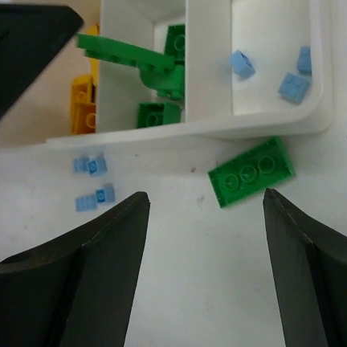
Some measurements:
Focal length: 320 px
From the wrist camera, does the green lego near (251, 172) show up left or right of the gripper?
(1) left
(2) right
2

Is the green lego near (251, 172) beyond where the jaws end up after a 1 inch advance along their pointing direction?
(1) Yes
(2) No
1

